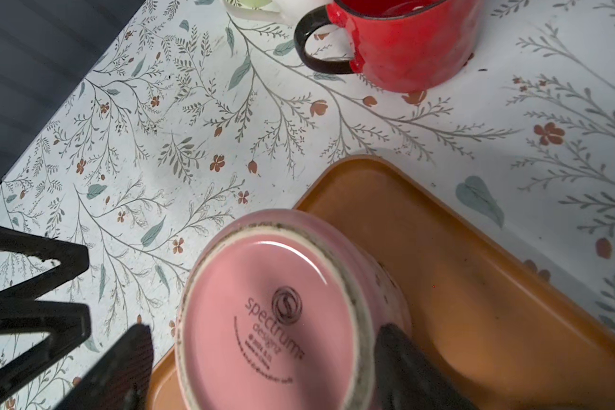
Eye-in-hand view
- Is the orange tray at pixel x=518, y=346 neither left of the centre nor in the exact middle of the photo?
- yes
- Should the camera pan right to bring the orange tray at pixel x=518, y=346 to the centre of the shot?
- yes
